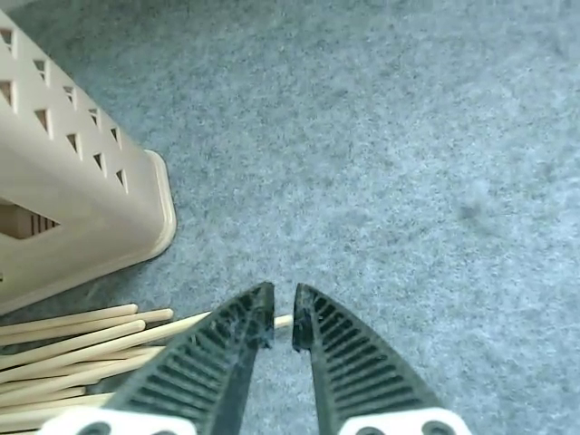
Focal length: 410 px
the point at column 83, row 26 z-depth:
32 cm
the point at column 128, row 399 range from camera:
8 cm
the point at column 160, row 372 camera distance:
9 cm
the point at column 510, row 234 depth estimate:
19 cm
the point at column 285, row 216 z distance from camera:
22 cm
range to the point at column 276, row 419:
19 cm
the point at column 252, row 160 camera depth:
24 cm
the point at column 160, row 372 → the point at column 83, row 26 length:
33 cm
